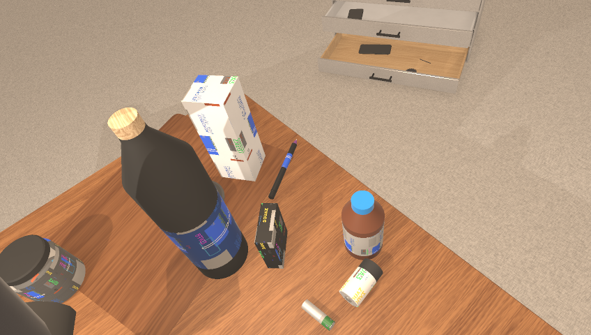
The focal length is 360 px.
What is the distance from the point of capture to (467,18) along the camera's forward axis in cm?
161.6

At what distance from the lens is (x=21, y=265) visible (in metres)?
0.515

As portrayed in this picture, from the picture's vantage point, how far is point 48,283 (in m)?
0.534

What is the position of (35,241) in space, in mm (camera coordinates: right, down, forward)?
(-393, 112, 538)

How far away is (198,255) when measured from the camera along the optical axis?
493 mm

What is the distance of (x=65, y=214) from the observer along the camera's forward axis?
27.43 inches

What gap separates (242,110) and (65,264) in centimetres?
36.9

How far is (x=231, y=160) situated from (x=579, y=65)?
171.8 centimetres

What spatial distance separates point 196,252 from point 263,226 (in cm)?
9.8

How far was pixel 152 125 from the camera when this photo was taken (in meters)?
1.775

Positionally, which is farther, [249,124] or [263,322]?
[249,124]

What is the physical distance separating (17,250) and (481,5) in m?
1.721

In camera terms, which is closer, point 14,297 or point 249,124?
point 14,297

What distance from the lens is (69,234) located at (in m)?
0.664

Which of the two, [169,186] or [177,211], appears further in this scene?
[177,211]

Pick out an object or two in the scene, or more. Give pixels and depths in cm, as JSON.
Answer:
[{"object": "battery", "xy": [361, 282], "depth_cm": 49.2}, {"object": "jar", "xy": [41, 269], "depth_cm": 52.3}, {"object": "box", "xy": [271, 236], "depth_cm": 49.4}]

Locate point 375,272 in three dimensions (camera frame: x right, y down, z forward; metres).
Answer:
(0.112, 0.148, 0.501)

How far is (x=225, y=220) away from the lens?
1.608 feet
